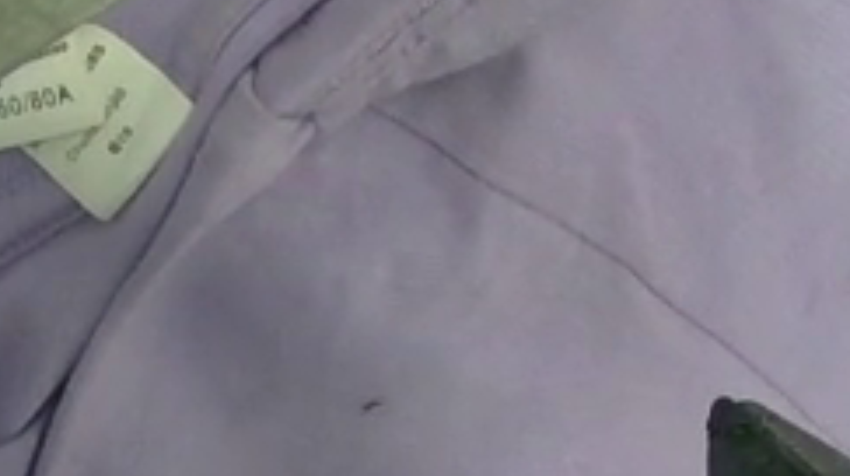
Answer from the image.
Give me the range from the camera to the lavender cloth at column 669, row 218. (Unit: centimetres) approximately 25.7cm
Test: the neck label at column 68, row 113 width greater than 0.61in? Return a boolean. true
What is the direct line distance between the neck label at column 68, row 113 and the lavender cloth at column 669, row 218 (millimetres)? approximately 111mm
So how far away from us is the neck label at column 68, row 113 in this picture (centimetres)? approximately 22.2cm
